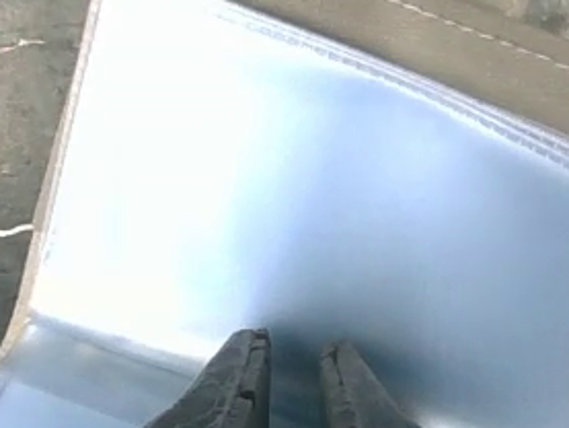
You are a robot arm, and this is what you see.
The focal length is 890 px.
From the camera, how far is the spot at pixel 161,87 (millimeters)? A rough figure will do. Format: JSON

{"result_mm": 140}

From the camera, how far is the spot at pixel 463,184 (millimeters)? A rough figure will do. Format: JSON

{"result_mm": 137}

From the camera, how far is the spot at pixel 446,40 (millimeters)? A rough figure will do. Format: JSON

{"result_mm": 137}

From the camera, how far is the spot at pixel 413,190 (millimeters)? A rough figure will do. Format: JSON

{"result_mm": 138}

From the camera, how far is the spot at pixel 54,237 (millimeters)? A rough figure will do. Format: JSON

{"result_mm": 150}

